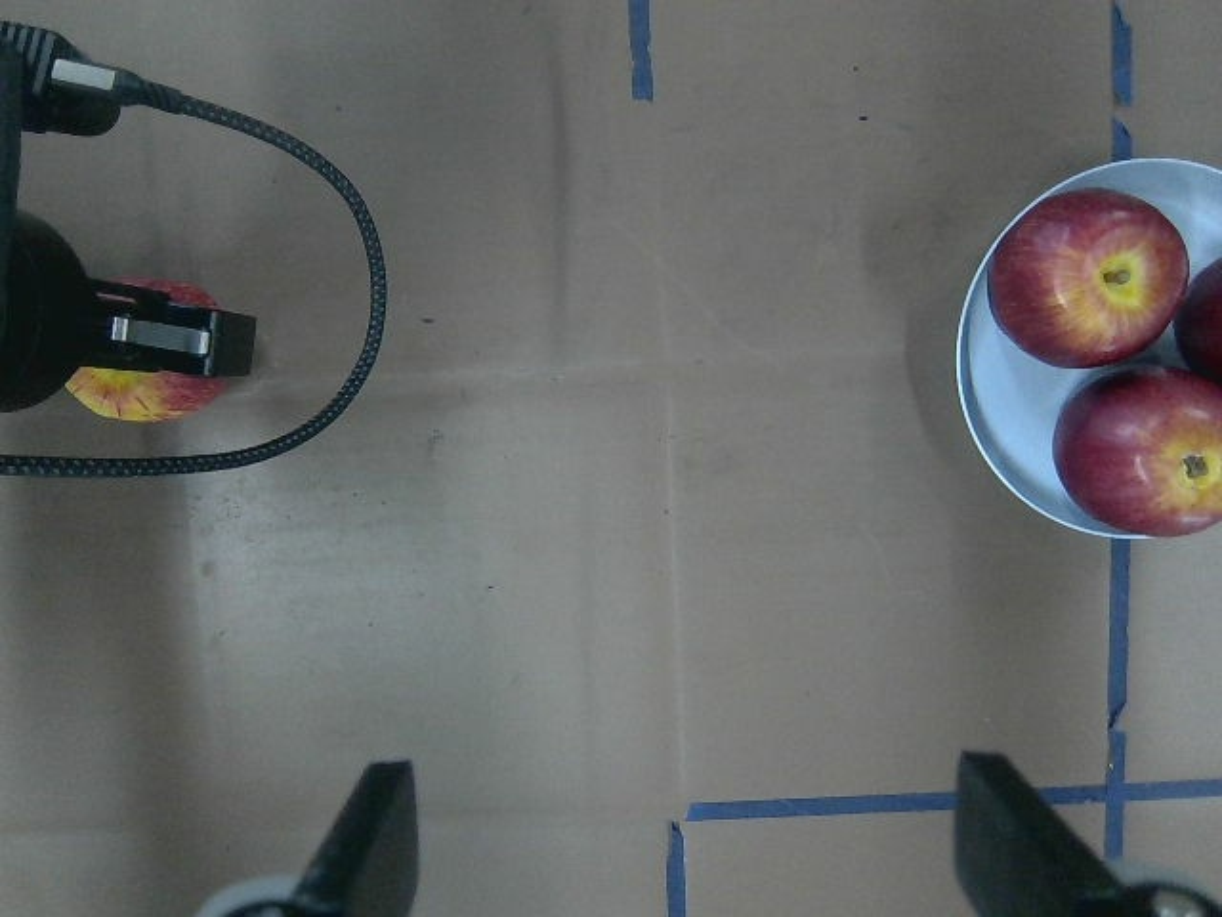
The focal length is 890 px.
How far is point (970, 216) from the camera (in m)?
0.439
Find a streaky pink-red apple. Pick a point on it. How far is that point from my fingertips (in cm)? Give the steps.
Where the fingertips would meet: at (681, 780), depth ≈ 16.0 cm
Streaky pink-red apple: at (1089, 276), depth ≈ 37.2 cm
Forward = object depth - fingertip depth = 37.2 - 16.0 = 21.2 cm
Right of the fingertips ≈ 18.8 cm
Down from the fingertips ≈ -13.6 cm
Total distance = √(forward² + right² + down²) = √(21.2² + 18.8² + (-13.6)²) = 31.4 cm
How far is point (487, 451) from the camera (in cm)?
45.6
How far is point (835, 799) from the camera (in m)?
0.477
